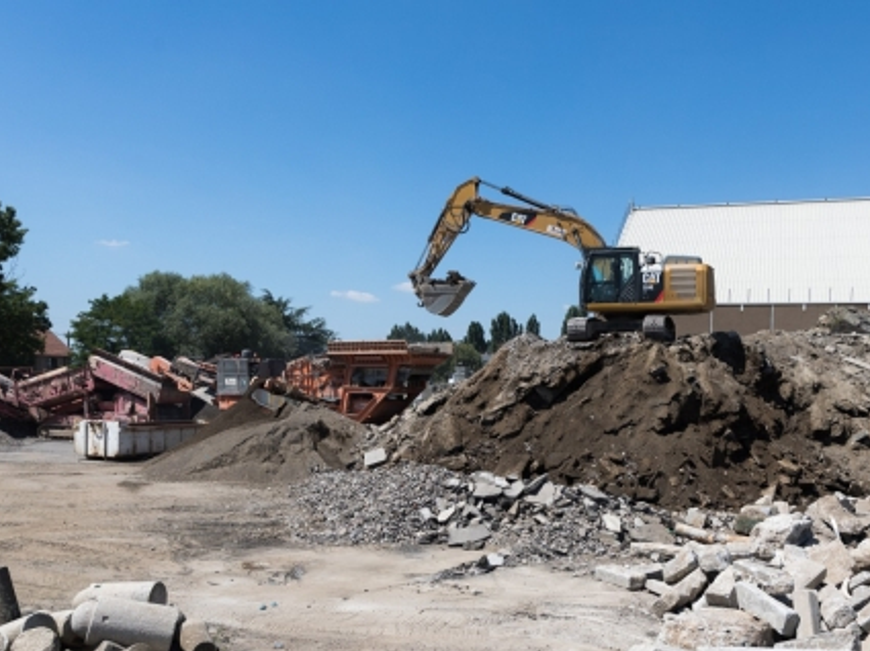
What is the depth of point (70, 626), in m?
6.613
